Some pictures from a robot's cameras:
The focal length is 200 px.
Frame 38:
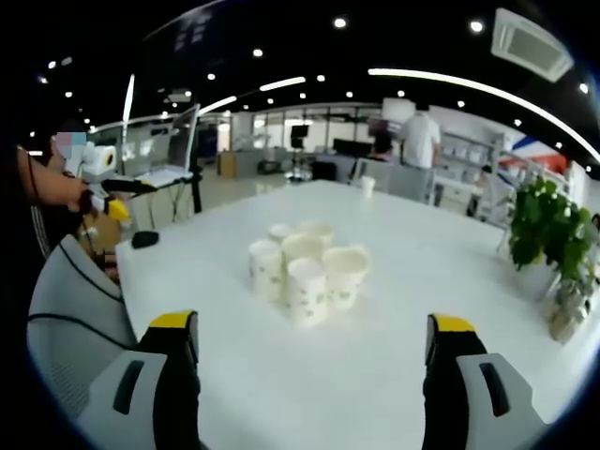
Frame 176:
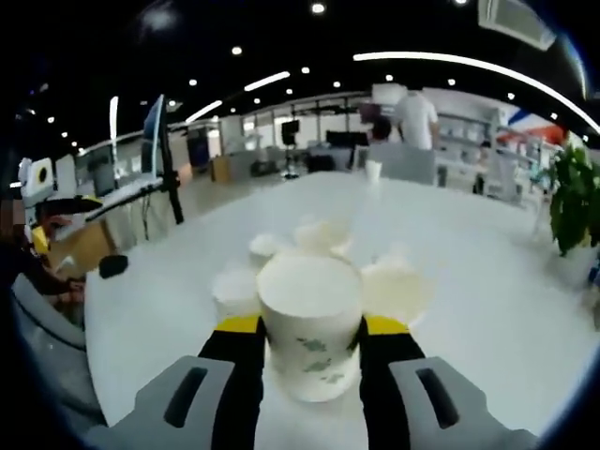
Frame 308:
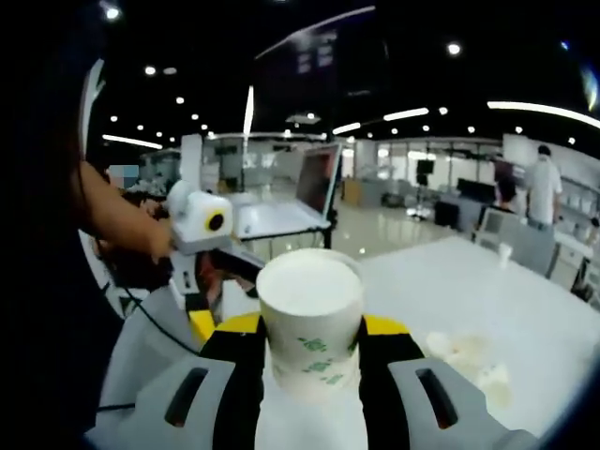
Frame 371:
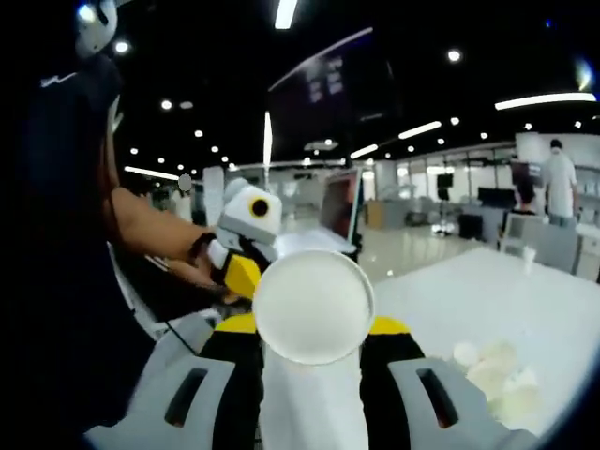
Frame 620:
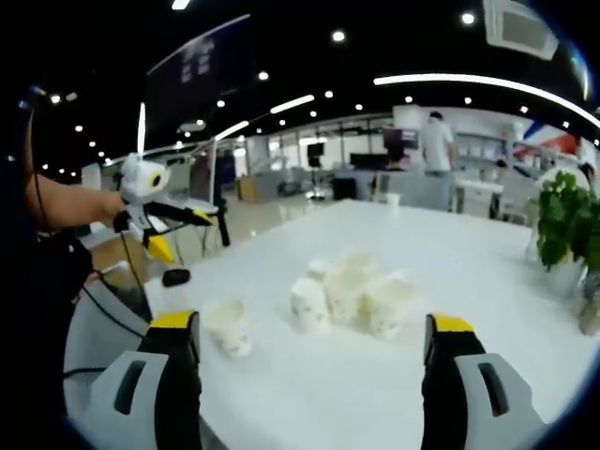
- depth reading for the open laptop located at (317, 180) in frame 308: 25.7 in.
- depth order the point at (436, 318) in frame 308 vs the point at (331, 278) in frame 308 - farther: The point at (436, 318) in frame 308.
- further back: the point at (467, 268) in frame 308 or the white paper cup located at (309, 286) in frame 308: The point at (467, 268) in frame 308.
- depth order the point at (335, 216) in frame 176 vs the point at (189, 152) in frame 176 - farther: The point at (189, 152) in frame 176.
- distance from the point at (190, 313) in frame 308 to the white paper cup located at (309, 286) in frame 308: 5.2 in.
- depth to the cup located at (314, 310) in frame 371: 3.3 in.
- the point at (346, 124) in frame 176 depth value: 199.5 in.
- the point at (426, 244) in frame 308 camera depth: 33.2 in.
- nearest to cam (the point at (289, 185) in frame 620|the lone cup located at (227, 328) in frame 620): The lone cup located at (227, 328) in frame 620.
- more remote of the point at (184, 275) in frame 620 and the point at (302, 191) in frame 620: The point at (302, 191) in frame 620.
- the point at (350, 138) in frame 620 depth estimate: 213.6 in.
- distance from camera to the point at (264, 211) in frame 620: 179.1 in.
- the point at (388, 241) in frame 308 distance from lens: 123.1 in.
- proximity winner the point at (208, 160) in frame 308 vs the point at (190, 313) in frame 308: The point at (190, 313) in frame 308.
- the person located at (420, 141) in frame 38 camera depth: 75.4 in.
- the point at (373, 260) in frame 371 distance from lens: 125.7 in.
